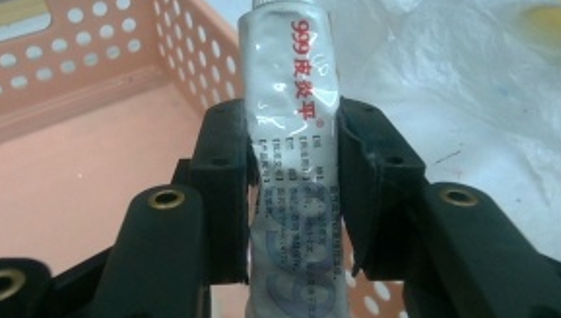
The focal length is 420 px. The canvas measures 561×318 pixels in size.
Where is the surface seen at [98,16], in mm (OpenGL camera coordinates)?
(-113, 88, -256)

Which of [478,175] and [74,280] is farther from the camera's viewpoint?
[478,175]

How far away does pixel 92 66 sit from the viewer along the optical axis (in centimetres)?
27.4

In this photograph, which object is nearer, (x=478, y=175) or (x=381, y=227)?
(x=381, y=227)

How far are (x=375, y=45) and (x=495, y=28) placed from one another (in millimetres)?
112

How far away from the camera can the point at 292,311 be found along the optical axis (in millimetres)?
94

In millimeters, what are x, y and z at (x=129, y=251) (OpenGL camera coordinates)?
(-23, -14, -62)

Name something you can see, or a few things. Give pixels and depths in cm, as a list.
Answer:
- white ointment tube (290,125): 8.9 cm

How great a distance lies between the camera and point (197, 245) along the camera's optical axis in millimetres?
64

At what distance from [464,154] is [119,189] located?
0.21 metres

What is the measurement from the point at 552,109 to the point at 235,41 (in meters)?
0.24

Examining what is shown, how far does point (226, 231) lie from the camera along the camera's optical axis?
0.08 m

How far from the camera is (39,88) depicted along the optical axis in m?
0.26

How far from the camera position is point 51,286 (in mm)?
60

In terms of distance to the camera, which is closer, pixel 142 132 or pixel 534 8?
pixel 142 132

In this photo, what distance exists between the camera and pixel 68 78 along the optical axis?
270 millimetres

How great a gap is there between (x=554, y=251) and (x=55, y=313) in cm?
25.2

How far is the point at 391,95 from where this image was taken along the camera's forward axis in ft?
0.99
